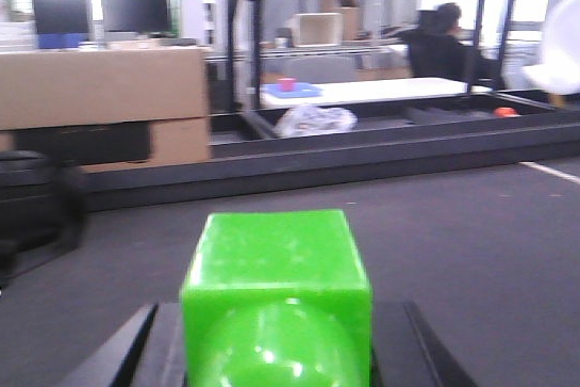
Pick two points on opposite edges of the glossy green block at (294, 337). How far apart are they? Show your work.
Actual span ≈ 3.1 cm
Endpoints: (184, 337), (370, 337)
Apparent span = 370 − 184 = 186 px
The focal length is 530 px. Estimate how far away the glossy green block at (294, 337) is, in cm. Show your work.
Depth = focal length × actual span ÷ apparent span = 530 × 3.1 ÷ 186 = 8.8 cm
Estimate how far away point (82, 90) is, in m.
0.898
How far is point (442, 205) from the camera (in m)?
0.961
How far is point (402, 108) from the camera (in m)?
2.042
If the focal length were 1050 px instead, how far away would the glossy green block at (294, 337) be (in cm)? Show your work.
Depth = focal length × actual span ÷ apparent span = 1050 × 3.1 ÷ 186 = 17.5 cm
